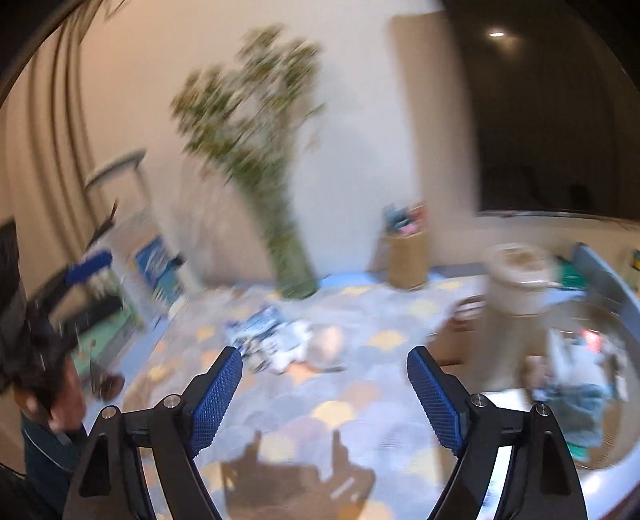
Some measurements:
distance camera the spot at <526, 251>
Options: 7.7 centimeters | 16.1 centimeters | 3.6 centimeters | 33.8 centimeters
16.1 centimeters
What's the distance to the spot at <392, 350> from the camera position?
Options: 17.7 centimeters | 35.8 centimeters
35.8 centimeters
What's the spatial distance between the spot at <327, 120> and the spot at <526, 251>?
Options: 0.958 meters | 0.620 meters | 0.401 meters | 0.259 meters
0.401 meters
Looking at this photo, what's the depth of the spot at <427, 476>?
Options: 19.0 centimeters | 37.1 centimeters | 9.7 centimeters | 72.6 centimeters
19.0 centimeters
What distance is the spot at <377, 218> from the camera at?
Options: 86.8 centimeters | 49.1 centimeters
49.1 centimeters
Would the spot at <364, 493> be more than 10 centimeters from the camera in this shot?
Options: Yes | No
Yes
